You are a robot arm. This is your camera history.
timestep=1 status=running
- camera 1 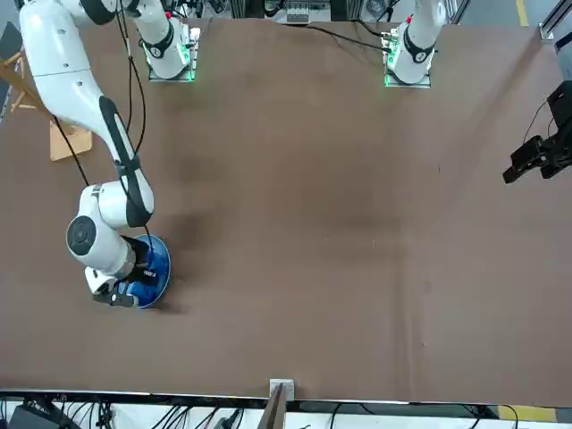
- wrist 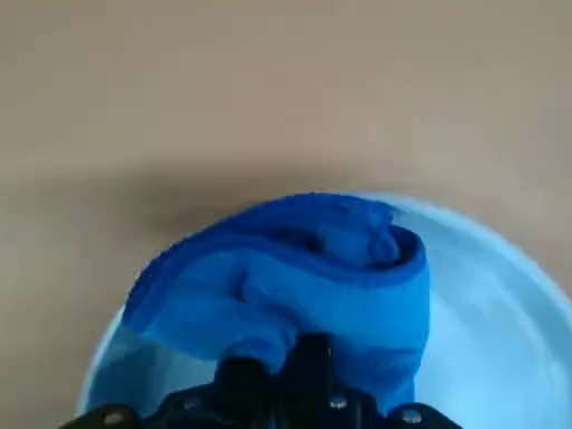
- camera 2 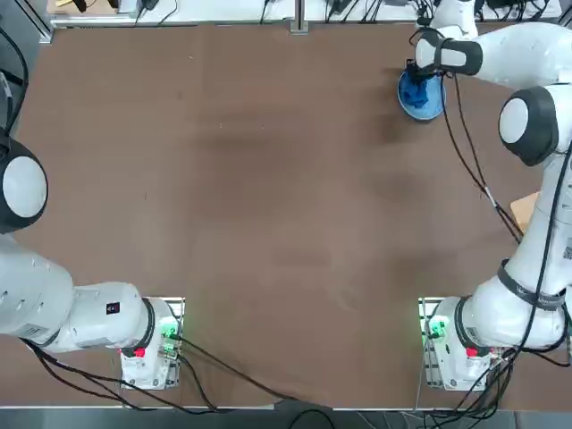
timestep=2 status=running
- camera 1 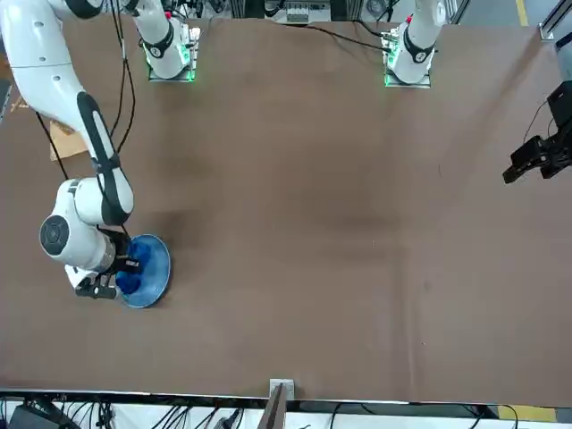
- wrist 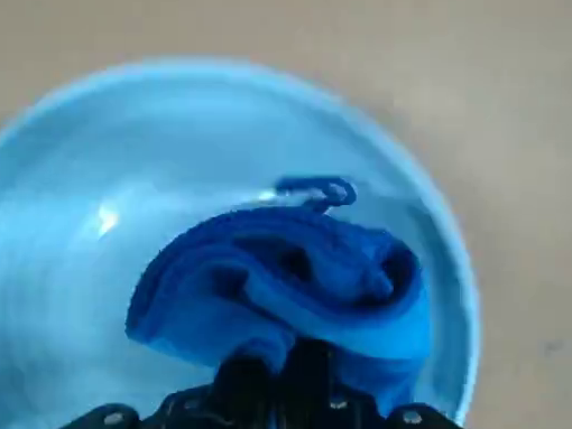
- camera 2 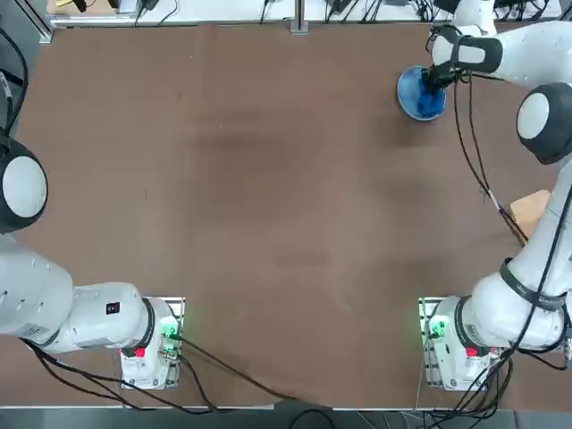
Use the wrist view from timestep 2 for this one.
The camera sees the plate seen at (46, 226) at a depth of 17.0 cm.
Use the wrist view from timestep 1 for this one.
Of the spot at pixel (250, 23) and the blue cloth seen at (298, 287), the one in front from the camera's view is the blue cloth seen at (298, 287).
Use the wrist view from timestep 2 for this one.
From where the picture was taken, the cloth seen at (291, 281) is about 14.1 cm away.
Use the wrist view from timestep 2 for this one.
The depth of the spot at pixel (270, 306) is 13.9 cm.
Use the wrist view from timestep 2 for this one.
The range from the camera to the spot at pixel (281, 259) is 14.6 cm.
